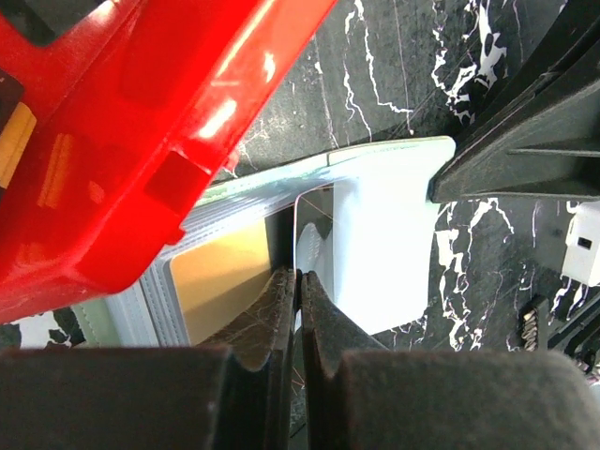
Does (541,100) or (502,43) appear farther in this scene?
(502,43)

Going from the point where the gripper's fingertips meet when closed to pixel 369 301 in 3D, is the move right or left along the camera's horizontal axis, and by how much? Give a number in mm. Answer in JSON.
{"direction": "right", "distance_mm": 35}

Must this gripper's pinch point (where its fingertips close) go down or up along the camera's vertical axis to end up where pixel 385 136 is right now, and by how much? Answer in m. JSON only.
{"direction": "up", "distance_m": 0.058}

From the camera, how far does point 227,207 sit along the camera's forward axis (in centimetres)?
13.4

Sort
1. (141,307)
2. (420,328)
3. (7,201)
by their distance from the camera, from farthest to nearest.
(420,328) > (141,307) > (7,201)

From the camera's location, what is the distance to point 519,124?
0.548ft

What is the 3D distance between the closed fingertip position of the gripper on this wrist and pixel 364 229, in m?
0.042

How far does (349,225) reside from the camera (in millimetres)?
168

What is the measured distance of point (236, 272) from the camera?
13.6 cm

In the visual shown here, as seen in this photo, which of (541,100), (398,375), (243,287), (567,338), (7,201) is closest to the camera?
(398,375)

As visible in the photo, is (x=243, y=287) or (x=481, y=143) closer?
(x=243, y=287)

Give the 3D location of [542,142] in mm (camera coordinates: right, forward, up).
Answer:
(105, 174, 36)

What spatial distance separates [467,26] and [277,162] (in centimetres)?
10.9

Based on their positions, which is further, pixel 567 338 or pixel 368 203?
pixel 567 338

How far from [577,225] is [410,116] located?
0.219 metres

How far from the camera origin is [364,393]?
0.104ft

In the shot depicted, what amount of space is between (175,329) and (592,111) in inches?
7.29

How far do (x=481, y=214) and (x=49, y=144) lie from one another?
0.723 feet

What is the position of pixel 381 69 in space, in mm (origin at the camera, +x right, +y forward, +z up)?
(33, 163, 62)

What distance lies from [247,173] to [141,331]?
6.4 centimetres

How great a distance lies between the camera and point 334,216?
0.164 m

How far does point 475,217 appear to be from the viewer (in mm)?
237

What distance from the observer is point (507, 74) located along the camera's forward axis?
0.206 metres

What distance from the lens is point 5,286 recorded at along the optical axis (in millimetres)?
64

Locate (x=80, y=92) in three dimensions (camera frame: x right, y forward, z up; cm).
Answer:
(-5.7, 10.5, 3.4)

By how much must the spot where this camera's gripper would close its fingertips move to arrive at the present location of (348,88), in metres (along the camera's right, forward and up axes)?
(0.020, 0.008, 0.072)

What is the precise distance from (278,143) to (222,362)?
0.123 m
